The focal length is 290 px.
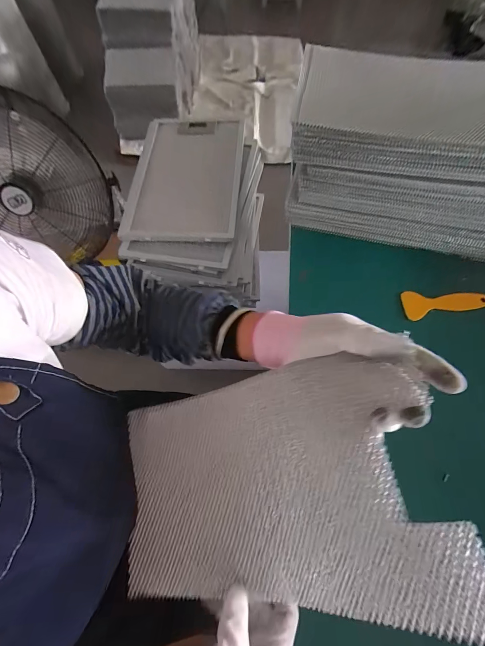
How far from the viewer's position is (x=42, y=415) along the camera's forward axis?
0.199 metres

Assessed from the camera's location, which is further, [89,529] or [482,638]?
[89,529]

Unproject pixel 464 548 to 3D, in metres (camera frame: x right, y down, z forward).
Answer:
(0.134, 0.137, 0.150)

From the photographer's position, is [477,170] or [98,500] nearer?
[98,500]

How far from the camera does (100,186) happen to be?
0.993 m

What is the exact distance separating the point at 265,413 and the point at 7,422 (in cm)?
20.0

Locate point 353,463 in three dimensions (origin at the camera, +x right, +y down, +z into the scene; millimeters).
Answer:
(87, 113, 207)

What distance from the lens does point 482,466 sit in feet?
1.200

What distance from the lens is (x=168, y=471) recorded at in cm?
31.8

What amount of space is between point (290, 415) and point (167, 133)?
76.8 cm

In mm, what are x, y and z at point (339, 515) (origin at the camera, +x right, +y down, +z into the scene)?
(77, 154, 203)

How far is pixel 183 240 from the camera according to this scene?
58.2 centimetres

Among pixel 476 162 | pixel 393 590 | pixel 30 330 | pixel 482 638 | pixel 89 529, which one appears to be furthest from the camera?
pixel 476 162

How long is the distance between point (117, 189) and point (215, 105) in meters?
1.872

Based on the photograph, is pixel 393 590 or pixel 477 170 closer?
pixel 393 590

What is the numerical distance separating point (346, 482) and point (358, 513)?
0.023 m

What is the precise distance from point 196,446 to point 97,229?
944 mm

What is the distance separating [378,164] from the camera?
1.327 feet

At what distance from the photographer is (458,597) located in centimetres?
14.4

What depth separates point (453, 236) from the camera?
46.0cm

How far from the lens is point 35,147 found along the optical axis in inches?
35.91

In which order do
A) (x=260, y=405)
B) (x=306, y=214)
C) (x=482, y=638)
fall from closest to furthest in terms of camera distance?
(x=482, y=638), (x=260, y=405), (x=306, y=214)

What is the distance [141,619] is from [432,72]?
91.5 centimetres
